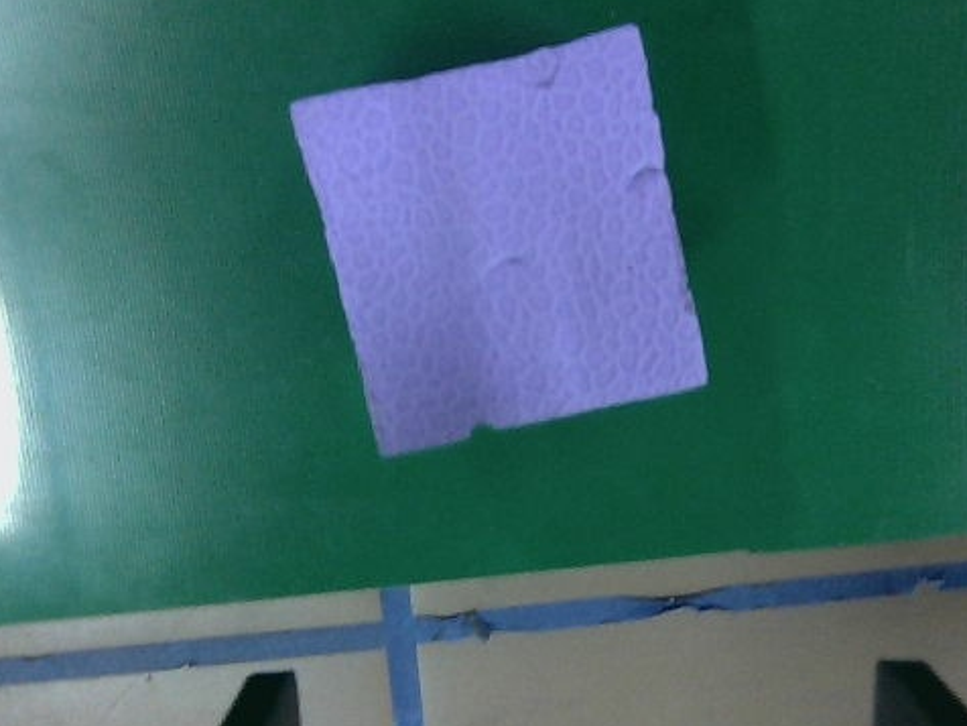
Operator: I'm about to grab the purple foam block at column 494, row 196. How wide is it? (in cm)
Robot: I'd estimate 6.6 centimetres.
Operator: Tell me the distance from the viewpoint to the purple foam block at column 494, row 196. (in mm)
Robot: That's 180 millimetres.
